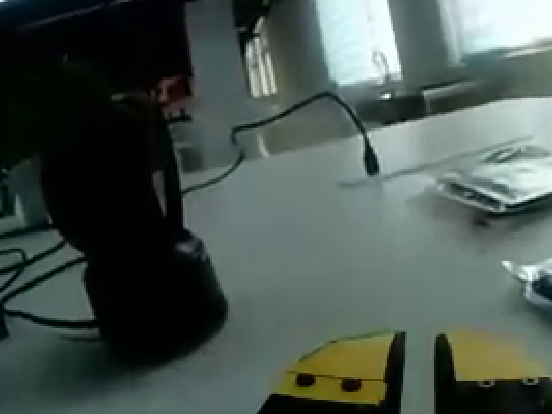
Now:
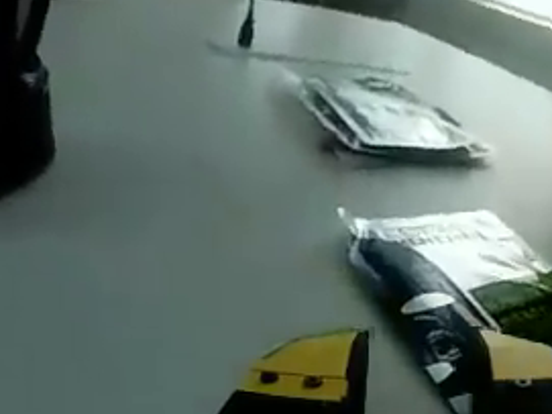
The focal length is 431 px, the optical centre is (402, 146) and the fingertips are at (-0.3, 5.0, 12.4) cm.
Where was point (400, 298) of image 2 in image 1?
out of view
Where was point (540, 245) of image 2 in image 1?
out of view
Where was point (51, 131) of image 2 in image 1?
[219, 288]
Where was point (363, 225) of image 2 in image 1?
[532, 270]
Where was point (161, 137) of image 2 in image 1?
[323, 267]
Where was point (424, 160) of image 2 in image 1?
out of view
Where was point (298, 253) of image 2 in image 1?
[478, 312]
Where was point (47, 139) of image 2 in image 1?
[217, 296]
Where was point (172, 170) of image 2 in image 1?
[341, 288]
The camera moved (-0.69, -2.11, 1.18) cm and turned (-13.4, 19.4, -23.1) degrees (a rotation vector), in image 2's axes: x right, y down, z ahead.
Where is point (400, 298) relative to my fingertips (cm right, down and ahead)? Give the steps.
Match in image 1: out of view, so can't triangulate
Depth by eye ~ 17.6 cm
Right of the camera ~ -0.1 cm
Down from the camera ~ 6.5 cm
From the fingertips = (right, down, depth) - fingertips = (-0.1, 6.5, 17.6) - (-0.3, 5.0, 12.4) = (0.2, 1.5, 5.2) cm
Between the fingers? no
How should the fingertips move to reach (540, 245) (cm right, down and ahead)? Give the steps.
Match in image 1: out of view, so can't triangulate
Depth by eye ~ 26.4 cm
Right of the camera ~ 9.0 cm
Down from the camera ~ 6.4 cm
From the fingertips = (right, down, depth) - fingertips = (9.0, 6.4, 26.4) - (-0.3, 5.0, 12.4) = (9.3, 1.4, 14.0) cm
Between the fingers? no
